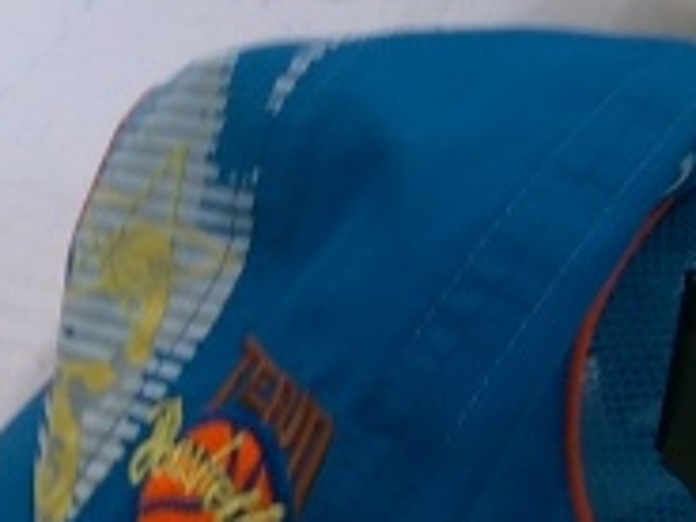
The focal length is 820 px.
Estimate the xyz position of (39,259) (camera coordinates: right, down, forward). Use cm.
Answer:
(-9.2, -0.1, 23.5)

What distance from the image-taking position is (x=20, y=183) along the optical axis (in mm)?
255

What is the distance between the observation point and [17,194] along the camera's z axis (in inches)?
9.90

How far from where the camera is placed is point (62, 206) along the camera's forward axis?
0.819ft

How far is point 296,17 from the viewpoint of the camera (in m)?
0.326

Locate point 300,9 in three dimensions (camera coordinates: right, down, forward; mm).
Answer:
(-20, -101, 330)

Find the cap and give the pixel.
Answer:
(387,312)

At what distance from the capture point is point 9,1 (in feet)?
1.057

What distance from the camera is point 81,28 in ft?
1.027

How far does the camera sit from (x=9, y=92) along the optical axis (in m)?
0.285

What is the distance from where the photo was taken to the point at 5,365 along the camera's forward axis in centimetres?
21.0
